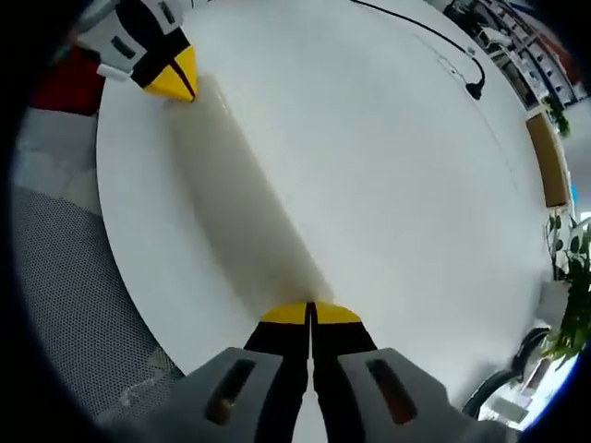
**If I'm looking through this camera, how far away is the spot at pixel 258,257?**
15.1 cm

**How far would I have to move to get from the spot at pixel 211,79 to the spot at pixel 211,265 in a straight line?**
20.1 cm

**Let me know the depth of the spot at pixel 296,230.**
15.6 cm

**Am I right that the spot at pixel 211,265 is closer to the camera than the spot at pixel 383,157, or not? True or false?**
true

